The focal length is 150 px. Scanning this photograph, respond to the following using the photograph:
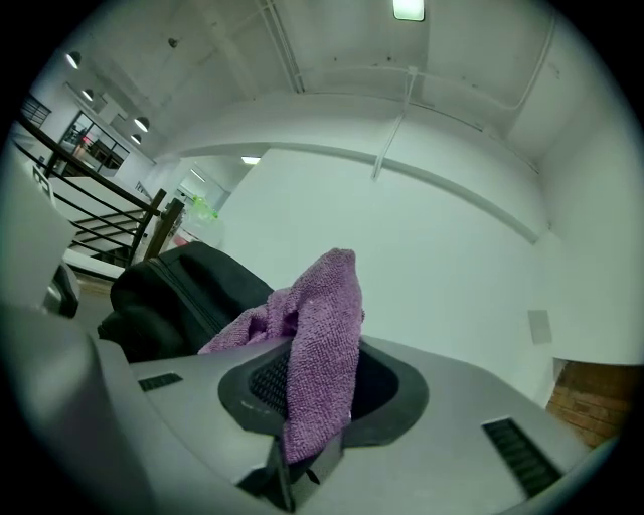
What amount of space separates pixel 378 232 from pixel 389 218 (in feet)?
0.349

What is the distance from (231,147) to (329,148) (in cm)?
133.9

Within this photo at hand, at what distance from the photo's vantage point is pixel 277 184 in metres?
0.988

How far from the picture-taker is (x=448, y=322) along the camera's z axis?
0.555m

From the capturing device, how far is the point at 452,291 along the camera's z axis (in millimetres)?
592

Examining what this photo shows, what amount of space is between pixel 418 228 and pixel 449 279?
29.7 centimetres

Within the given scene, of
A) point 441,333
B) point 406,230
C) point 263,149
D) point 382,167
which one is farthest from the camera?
point 263,149

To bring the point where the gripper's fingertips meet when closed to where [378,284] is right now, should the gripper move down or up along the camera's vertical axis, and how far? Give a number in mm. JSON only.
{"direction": "down", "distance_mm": 65}

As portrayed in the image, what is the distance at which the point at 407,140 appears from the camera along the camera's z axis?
857 millimetres

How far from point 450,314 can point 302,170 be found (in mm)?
1234

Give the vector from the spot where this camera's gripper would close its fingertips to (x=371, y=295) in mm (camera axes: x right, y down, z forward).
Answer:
(215, 114, 557)

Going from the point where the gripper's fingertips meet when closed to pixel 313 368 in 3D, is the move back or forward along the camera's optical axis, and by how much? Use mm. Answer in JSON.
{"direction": "back", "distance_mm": 31}

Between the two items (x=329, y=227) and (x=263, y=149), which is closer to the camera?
(x=329, y=227)

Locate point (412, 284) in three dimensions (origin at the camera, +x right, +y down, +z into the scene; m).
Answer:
(0.398, 0.119, 0.642)

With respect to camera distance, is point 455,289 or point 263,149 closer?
point 455,289

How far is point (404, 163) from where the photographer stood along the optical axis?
0.793m

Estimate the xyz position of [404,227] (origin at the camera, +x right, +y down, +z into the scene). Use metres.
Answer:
(0.403, -0.159, 0.726)

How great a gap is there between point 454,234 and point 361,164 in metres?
0.715

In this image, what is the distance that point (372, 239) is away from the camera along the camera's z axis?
73.8cm

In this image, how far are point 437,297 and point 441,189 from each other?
0.649 meters

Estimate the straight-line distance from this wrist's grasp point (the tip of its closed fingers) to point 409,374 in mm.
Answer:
70

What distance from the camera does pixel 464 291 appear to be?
1.892 ft

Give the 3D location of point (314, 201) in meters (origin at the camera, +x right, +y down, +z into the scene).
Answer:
(-0.070, -0.341, 0.873)

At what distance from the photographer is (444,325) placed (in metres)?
0.555

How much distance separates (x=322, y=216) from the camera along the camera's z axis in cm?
83.1

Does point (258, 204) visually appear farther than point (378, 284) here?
Yes

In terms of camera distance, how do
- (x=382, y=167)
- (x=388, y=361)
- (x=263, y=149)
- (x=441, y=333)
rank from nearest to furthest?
(x=388, y=361) → (x=441, y=333) → (x=382, y=167) → (x=263, y=149)
